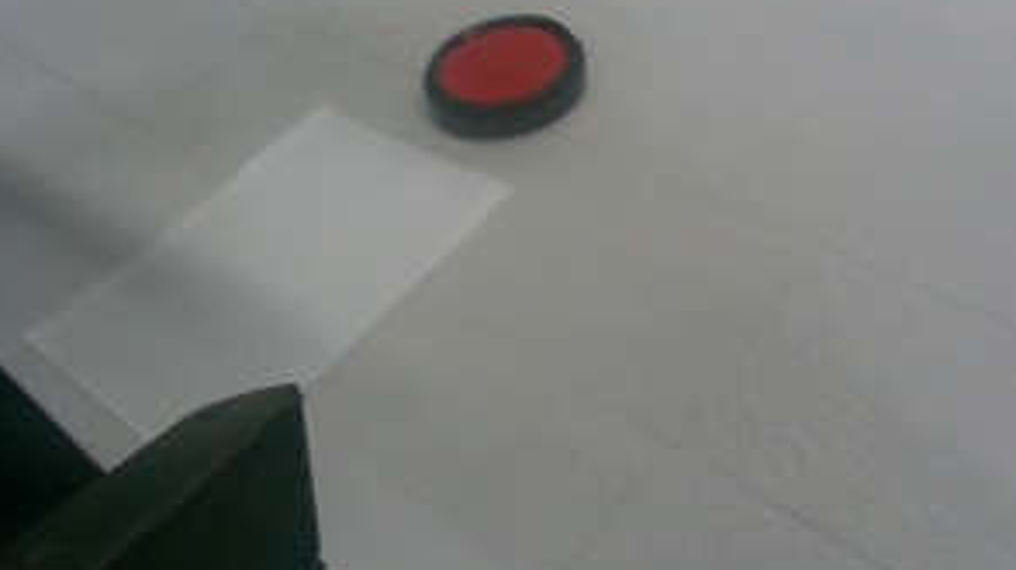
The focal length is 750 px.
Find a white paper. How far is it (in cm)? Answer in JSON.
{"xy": [267, 281], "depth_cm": 27.4}
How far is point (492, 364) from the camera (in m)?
0.243
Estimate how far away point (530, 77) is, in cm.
31.0
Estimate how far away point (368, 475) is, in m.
0.224
